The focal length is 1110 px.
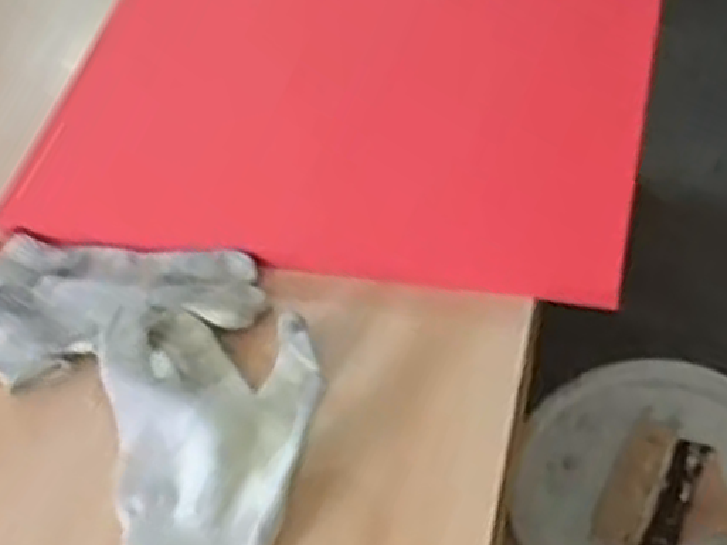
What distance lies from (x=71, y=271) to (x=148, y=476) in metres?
0.15

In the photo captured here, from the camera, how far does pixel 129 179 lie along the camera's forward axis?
2.326 ft

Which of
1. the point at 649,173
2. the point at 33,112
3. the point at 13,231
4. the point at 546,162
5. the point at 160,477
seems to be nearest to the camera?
the point at 160,477

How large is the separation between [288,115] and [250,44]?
51mm

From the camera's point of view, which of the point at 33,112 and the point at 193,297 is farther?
the point at 33,112

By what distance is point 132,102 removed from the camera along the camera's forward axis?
0.72 metres

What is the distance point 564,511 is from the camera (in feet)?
2.94

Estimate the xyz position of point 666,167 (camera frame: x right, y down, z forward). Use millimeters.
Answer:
(451, -156, 1624)

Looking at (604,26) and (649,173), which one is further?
(649,173)

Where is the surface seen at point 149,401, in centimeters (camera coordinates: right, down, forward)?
(-11.2, 6.8, 59.9)

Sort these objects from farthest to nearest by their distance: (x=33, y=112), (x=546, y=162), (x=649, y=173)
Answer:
(x=649, y=173) > (x=33, y=112) > (x=546, y=162)

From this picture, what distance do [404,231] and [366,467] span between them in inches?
6.07

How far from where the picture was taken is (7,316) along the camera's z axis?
67.4 cm

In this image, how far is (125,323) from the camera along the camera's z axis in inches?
24.02

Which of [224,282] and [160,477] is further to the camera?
[224,282]

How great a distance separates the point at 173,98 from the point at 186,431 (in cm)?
22.6

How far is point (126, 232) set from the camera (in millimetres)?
705

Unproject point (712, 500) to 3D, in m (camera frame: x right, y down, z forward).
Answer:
(0.275, 0.181, 0.862)

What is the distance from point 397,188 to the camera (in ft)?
2.20

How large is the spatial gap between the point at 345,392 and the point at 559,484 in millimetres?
360

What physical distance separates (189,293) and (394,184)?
13.7cm

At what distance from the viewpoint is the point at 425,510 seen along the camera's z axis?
22.62 inches

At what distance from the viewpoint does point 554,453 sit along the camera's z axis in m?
0.93
